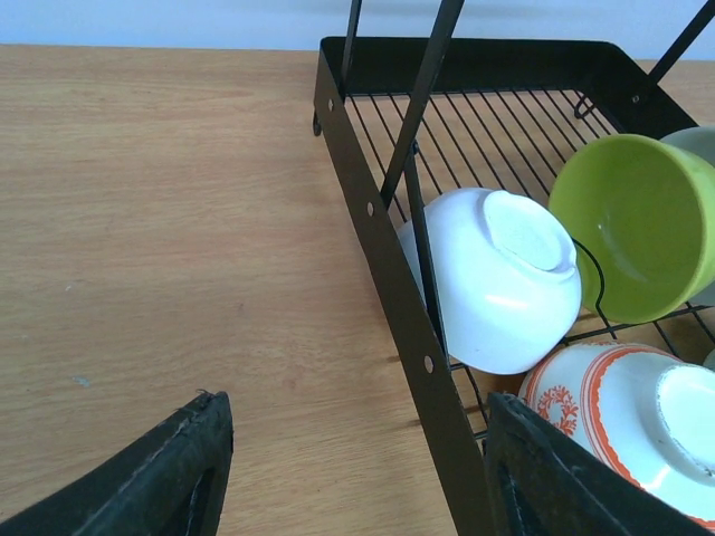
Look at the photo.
the white bowl near (507,278) distance to camera ... 20.6 cm
the yellow-green bowl near (634,195) distance (gripper tips) ... 27.2 cm
the white bowl near (507,278) sideways correction ... 7.0 cm right
